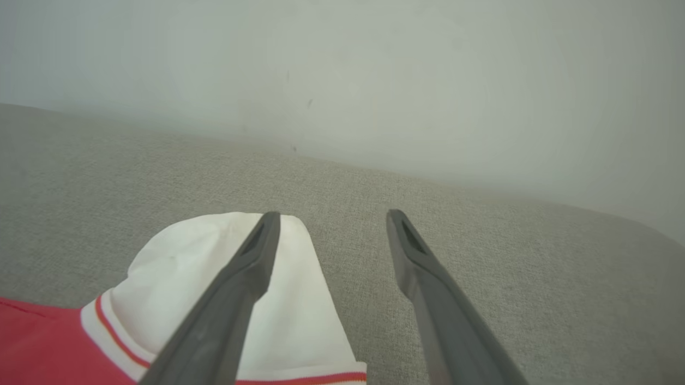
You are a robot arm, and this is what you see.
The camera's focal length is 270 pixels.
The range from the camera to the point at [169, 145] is 0.288 m.
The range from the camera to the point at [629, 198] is 0.377 m.
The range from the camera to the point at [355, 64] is 0.372 m.
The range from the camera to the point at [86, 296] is 0.154 m.
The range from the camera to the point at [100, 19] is 0.415 m.
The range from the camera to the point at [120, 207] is 0.209 m.
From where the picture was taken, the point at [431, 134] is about 0.402 m away.
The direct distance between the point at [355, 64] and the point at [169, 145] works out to 0.251 m.
